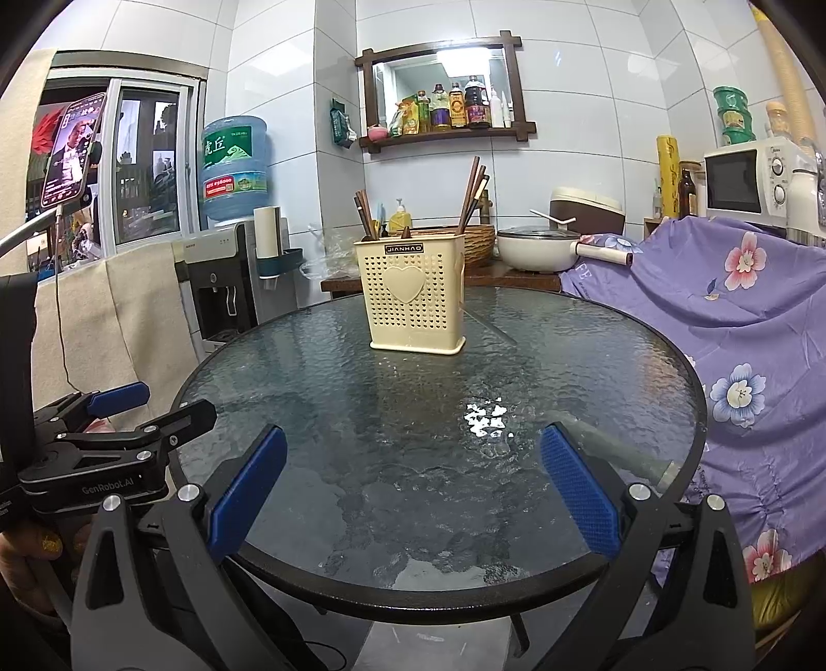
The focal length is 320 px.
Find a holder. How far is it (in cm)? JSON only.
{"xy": [411, 280], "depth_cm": 40.5}
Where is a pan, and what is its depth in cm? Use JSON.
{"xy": [540, 250], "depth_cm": 85.6}
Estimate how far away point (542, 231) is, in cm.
89.9
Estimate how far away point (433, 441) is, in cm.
26.4
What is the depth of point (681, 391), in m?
0.267
